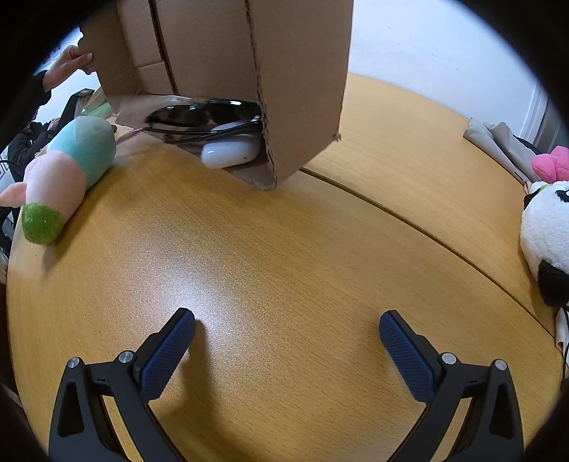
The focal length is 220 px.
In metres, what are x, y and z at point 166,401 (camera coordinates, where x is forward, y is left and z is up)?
(0.094, 0.077, -0.103)

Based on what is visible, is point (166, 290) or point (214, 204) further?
point (214, 204)

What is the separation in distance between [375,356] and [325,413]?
0.049 metres

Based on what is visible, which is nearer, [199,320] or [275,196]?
[199,320]

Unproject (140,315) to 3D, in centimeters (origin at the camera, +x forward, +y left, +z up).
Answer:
(12.8, 10.8, -5.6)

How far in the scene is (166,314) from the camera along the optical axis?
0.430ft

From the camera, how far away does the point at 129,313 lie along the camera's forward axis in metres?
0.128

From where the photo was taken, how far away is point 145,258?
0.518ft

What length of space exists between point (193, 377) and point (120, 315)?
0.079 metres

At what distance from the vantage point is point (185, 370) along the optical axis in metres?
0.109

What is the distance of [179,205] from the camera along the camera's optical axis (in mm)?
195

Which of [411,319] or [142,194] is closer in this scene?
[411,319]

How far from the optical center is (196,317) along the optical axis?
0.132m

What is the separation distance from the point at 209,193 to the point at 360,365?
0.196 metres

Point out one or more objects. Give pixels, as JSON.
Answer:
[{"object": "table", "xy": [285, 256]}, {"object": "white earbud case", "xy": [229, 151]}, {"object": "teal-and-pink plush toy", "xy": [68, 178]}, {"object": "white-and-black panda plush", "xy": [546, 227]}]

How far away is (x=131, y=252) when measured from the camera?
0.160 metres

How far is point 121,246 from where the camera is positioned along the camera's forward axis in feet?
0.539

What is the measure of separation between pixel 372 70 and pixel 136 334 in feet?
3.615
